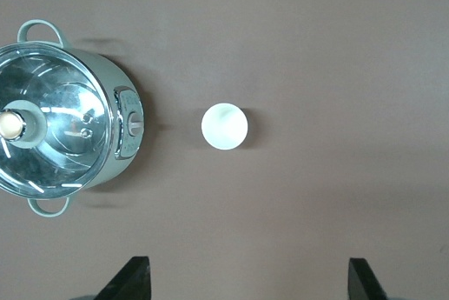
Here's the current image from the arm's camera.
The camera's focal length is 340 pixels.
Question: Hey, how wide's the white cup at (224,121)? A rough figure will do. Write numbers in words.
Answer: Seven centimetres.

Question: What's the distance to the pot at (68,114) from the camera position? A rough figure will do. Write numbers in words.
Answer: Fifty-nine centimetres.

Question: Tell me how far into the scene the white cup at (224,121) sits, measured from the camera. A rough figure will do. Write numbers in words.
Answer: Fifty-six centimetres.

